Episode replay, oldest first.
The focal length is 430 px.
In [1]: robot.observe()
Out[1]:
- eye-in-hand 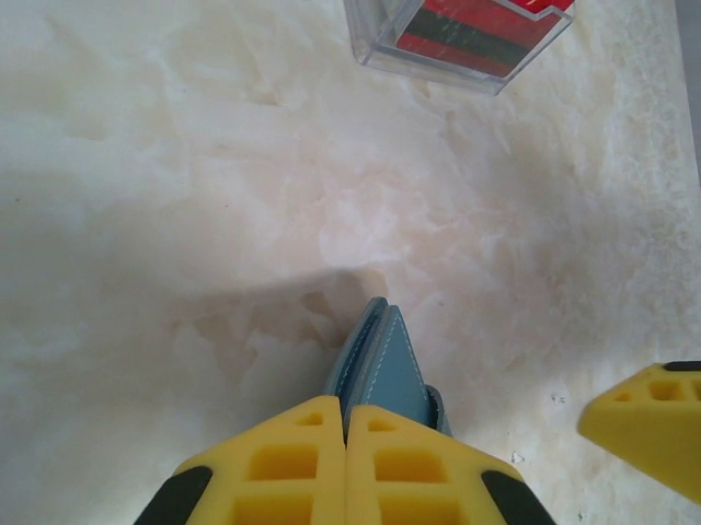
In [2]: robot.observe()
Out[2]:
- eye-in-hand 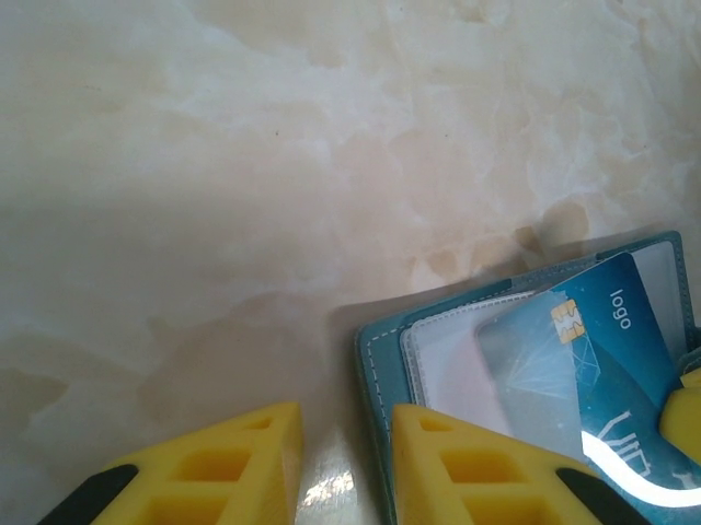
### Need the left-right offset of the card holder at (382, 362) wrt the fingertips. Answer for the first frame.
Right: 1.0 cm

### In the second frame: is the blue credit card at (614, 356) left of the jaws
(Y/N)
N

